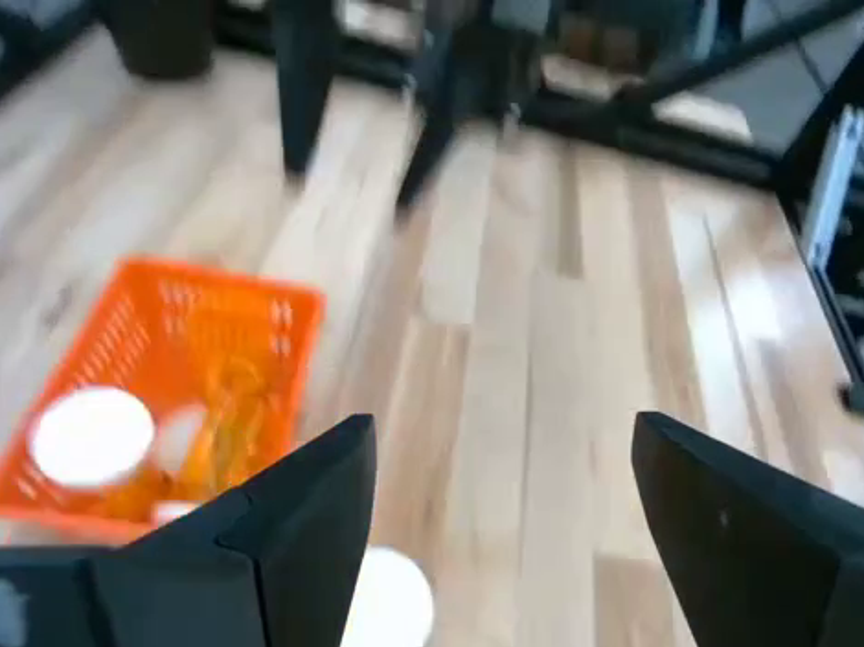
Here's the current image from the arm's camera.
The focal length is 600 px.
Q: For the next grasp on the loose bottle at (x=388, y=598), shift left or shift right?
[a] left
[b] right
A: a
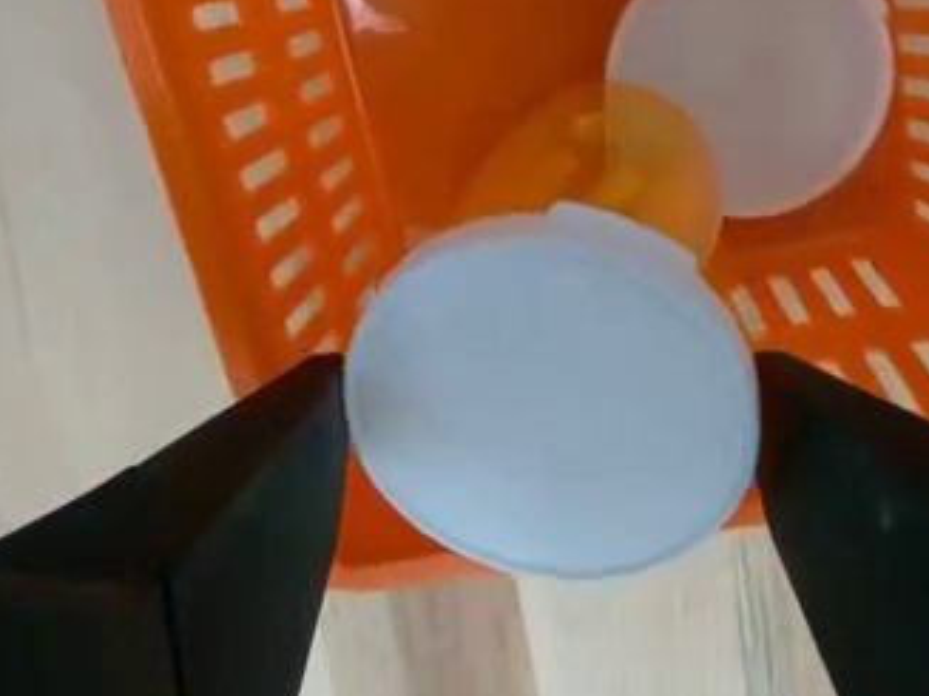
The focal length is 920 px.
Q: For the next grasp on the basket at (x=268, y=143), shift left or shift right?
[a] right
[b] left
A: b
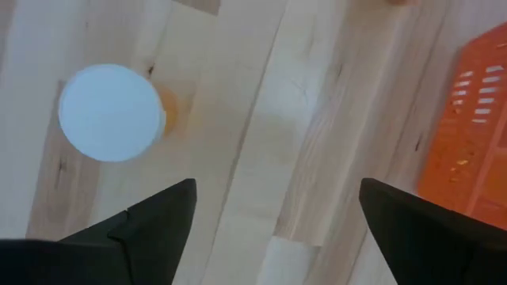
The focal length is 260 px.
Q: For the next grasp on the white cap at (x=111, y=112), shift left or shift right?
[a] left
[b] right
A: a
